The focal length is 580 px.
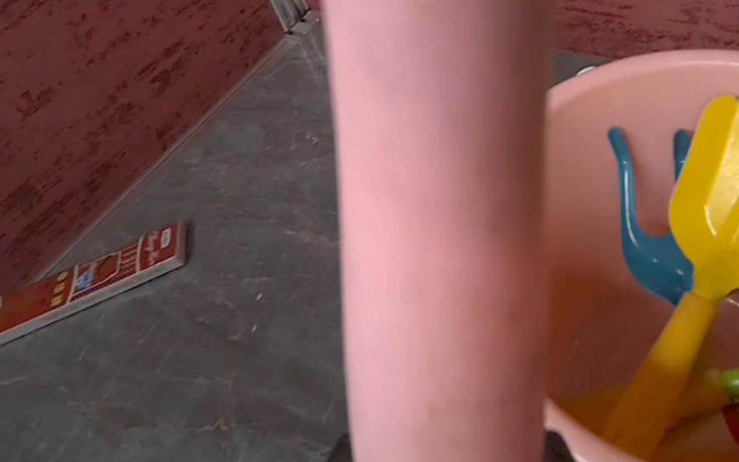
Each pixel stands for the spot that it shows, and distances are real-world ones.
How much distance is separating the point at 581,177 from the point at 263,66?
1.885 feet

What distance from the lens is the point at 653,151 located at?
31.7cm

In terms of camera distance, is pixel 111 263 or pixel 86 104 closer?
pixel 111 263

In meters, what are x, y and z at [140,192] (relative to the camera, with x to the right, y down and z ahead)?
(-0.255, -0.047, 0.699)

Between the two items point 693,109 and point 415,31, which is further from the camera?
point 693,109

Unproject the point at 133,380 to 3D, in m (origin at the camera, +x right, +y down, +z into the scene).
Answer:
(-0.192, 0.111, 0.538)

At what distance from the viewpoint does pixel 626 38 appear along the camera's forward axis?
1.827 feet

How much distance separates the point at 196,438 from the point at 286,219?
193mm

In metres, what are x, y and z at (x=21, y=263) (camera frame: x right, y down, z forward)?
(-0.389, 0.027, 0.727)

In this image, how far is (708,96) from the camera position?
284mm

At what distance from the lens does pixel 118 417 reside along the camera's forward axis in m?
0.52

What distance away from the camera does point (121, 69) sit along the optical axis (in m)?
0.73

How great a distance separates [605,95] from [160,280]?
1.500 ft

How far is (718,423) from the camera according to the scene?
0.930 ft

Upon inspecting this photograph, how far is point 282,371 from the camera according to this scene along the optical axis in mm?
488

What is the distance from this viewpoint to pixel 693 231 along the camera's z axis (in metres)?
0.29

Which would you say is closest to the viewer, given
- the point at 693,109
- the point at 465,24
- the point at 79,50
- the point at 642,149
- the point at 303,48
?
the point at 465,24

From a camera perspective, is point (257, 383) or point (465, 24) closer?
point (465, 24)

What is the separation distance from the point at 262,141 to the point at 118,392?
274 millimetres

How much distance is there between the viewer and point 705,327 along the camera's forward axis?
0.920 feet

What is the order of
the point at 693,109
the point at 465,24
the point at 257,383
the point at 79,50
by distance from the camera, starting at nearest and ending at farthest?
the point at 465,24, the point at 693,109, the point at 257,383, the point at 79,50

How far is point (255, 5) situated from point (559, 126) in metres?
0.65

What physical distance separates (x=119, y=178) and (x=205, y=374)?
14.33 inches
